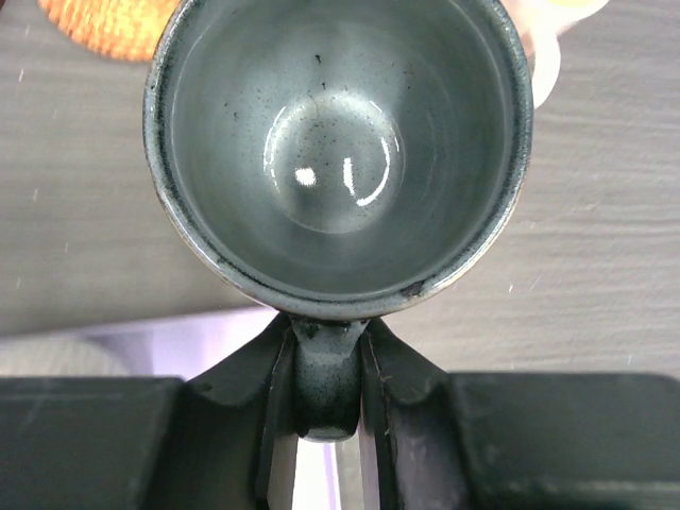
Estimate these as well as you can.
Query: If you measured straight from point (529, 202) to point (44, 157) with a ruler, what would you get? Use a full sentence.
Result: Point (44, 157) lies at a distance from point (529, 202) of about 336 millimeters.
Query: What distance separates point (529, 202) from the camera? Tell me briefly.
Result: The camera depth at point (529, 202) is 325 millimeters.
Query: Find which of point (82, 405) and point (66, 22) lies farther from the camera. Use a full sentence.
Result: As for point (82, 405) and point (66, 22), the farther away is point (66, 22).
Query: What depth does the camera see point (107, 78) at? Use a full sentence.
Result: From the viewpoint of this photo, point (107, 78) is 255 millimeters away.
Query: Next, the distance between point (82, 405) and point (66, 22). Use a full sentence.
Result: The direct distance between point (82, 405) and point (66, 22) works out to 297 millimeters.
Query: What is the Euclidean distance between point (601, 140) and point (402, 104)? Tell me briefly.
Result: Point (601, 140) and point (402, 104) sit about 308 millimeters from each other.
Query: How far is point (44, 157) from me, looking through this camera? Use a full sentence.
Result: Seen from the camera, point (44, 157) lies at a depth of 246 millimeters.
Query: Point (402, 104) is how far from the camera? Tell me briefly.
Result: Point (402, 104) lies at roughly 117 millimeters from the camera.
